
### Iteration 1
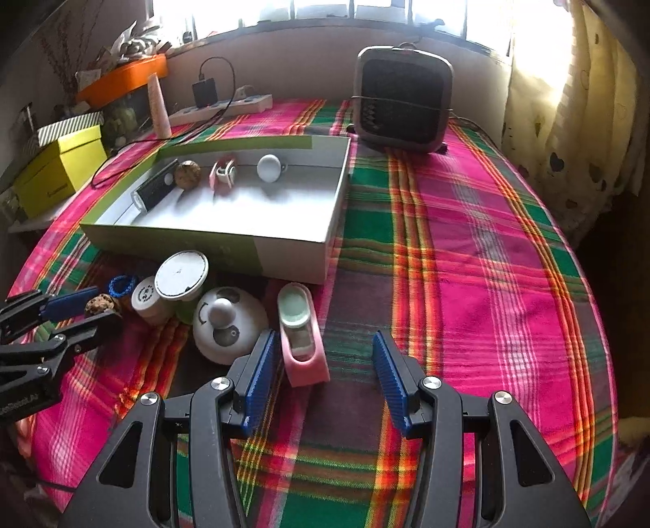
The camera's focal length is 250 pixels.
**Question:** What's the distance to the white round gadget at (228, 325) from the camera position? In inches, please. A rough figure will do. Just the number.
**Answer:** 4

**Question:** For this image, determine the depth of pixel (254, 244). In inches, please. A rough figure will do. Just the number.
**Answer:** 5

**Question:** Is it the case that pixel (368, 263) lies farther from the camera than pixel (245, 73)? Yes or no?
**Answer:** no

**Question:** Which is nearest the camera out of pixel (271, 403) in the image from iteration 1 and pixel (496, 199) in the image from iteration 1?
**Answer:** pixel (271, 403) in the image from iteration 1


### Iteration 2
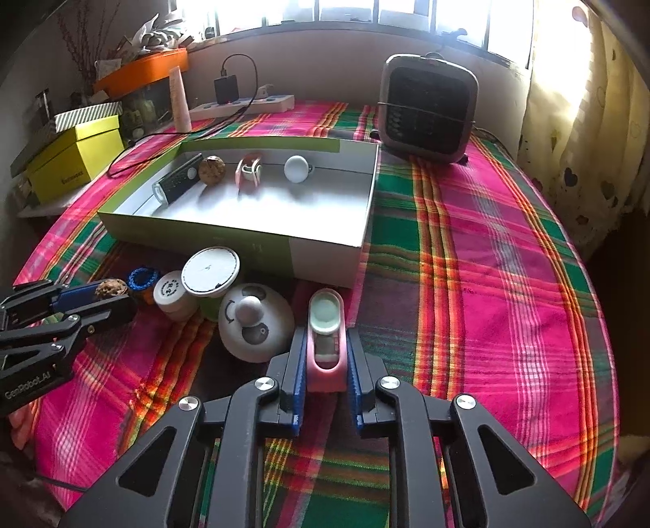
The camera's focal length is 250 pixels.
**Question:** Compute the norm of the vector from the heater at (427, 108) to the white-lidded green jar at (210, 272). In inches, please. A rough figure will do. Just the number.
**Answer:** 11

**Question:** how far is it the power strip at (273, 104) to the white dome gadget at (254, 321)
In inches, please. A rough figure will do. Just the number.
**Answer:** 18

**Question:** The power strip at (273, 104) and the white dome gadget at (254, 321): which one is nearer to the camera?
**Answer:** white dome gadget


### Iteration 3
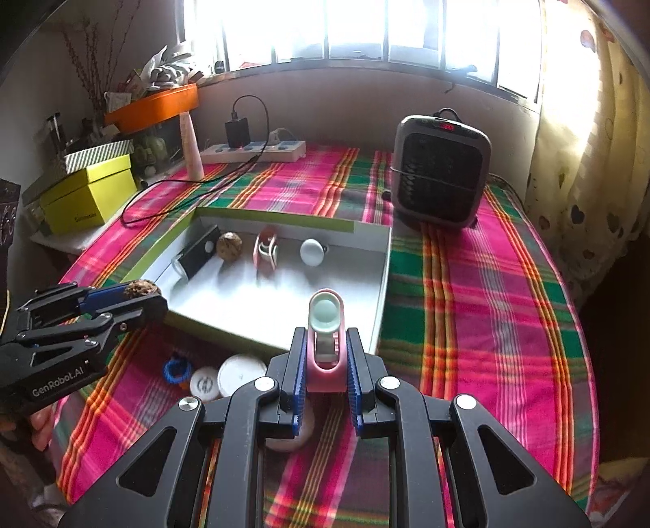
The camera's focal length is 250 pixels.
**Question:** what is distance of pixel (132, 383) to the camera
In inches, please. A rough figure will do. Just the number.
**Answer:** 6

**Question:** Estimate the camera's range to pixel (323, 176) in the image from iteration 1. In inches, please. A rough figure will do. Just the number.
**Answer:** 9

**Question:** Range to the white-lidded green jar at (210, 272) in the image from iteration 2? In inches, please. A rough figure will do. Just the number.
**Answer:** 5

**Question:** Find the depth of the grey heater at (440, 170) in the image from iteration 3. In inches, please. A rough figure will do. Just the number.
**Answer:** 10

